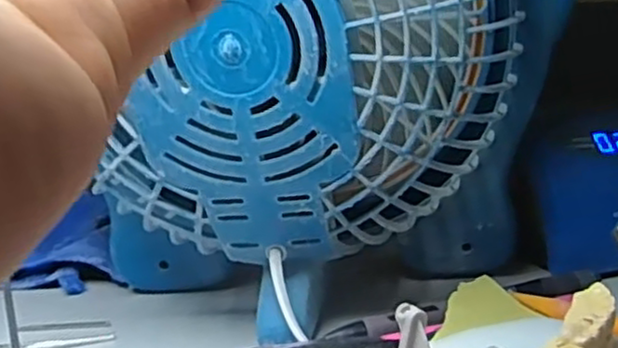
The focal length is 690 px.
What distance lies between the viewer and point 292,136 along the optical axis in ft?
0.812

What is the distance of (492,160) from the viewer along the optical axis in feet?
1.070

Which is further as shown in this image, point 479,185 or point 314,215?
point 479,185

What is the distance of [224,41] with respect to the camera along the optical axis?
0.783ft

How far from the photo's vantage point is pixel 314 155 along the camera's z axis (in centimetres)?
25.0

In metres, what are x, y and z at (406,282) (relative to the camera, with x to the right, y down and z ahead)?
(0.051, 0.057, 0.358)

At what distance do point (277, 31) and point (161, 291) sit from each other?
0.626 feet

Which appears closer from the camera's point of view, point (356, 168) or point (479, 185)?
point (356, 168)

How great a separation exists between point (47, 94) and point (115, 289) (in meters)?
0.324

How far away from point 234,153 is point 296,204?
29mm

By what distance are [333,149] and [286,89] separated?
0.026m

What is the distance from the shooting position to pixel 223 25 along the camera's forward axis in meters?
0.238

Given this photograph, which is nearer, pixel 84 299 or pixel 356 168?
pixel 356 168

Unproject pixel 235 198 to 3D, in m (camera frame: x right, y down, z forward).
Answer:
(-0.025, 0.010, 0.261)

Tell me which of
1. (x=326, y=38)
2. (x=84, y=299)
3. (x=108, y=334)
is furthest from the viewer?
(x=84, y=299)

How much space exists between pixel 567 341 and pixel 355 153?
0.101 metres

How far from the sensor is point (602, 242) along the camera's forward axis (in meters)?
0.327

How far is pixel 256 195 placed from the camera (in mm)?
260

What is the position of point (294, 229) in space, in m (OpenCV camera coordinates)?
(-0.005, 0.021, 0.267)

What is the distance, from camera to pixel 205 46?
0.241 metres

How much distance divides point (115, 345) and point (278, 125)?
13.2cm

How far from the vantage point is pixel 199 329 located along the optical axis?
1.036ft

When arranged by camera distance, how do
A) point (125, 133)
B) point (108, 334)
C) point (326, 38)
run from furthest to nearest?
point (108, 334) > point (125, 133) > point (326, 38)
